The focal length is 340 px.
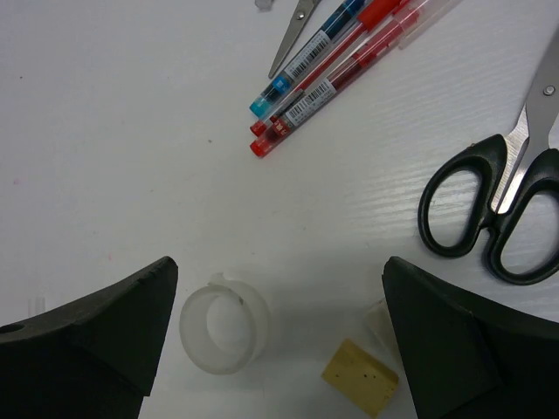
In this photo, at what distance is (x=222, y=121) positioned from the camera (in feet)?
0.713

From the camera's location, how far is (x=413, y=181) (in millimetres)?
172

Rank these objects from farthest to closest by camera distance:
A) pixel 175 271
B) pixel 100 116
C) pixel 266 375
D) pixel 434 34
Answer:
pixel 100 116 > pixel 266 375 > pixel 434 34 > pixel 175 271

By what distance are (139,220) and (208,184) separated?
0.061m

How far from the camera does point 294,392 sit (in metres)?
0.189

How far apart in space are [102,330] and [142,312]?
0.081 feet

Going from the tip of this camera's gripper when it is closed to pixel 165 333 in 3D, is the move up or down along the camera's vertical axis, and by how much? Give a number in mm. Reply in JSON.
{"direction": "down", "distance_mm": 25}

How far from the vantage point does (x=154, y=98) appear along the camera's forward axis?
240 millimetres

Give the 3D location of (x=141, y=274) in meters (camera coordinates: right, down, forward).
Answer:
(-0.050, 0.022, 0.119)

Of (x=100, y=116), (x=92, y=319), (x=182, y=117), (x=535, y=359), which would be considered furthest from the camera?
(x=100, y=116)

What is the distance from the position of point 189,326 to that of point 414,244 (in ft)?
0.456

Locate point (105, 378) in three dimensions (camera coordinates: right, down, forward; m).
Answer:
(-0.046, 0.043, 0.089)

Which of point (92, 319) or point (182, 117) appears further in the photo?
point (182, 117)

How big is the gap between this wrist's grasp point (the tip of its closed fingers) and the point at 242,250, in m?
0.062

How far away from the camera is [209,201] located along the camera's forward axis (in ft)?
0.713

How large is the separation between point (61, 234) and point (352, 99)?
9.49 inches

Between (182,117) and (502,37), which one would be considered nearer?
(502,37)

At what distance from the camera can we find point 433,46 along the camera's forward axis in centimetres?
17.2

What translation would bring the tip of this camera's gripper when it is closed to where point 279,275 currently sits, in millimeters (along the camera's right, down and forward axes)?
(0, 13, 48)

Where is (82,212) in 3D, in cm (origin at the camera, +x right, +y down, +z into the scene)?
(-15.4, 0.1, 26.1)

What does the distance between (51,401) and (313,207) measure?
144 mm

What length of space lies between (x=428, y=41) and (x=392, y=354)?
0.159 metres

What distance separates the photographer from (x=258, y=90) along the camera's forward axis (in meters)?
0.209

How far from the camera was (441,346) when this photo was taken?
9.5 centimetres

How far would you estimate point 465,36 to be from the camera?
16.6cm

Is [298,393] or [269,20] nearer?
[298,393]

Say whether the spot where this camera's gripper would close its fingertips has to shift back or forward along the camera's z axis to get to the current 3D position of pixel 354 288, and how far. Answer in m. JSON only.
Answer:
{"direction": "forward", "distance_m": 0.031}
